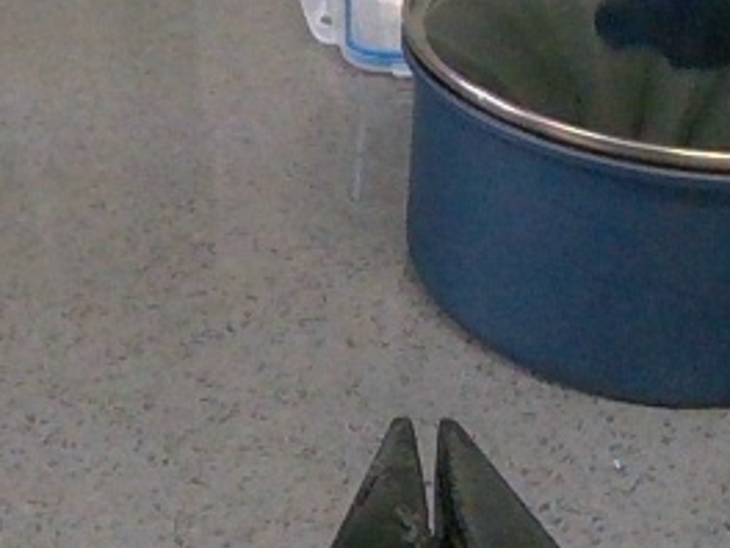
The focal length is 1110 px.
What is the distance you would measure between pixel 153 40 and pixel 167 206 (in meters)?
0.160

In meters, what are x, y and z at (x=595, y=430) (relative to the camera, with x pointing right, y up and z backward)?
(0.066, -0.044, -0.322)

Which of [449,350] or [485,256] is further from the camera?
[449,350]

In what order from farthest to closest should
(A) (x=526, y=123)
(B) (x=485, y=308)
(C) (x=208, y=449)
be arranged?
(B) (x=485, y=308) > (C) (x=208, y=449) > (A) (x=526, y=123)

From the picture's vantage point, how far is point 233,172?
1.433ft

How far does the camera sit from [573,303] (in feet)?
1.031

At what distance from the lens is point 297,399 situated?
0.329 metres

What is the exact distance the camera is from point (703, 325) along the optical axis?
0.308m

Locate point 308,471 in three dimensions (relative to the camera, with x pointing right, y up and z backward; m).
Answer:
(-0.016, -0.054, -0.305)

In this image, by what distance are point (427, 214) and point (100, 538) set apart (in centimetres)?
14.1

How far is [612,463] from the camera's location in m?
0.311

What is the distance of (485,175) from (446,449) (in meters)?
0.220

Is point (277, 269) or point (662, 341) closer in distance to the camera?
point (662, 341)

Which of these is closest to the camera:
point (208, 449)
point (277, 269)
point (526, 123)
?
point (526, 123)

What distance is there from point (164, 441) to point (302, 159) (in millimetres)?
166

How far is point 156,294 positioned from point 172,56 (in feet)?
0.637

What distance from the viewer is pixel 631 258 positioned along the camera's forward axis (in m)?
0.297

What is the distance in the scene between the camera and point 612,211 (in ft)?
0.953

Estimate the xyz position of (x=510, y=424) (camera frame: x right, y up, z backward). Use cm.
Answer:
(4.1, -4.3, -32.3)

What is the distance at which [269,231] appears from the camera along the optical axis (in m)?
0.401

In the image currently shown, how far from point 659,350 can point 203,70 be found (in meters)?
0.281

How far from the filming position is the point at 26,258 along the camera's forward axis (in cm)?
38.4

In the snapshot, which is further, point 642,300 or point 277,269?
point 277,269
